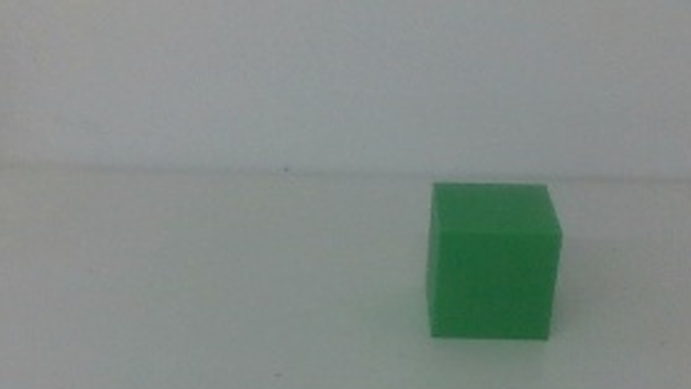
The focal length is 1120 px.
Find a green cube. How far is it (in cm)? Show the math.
Pixel: (494, 261)
Opposite edges: (492, 337), (495, 183)
Apparent size = sqrt((495 - 492)**2 + (337 - 183)**2) = 154 px
Real size ~ 7.0 cm
Depth = focal length * real size / apparent size = 1120 * 7.0 / 154 = 50.9 cm
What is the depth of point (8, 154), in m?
0.645
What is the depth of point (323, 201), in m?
0.625
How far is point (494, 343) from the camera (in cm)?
49.1
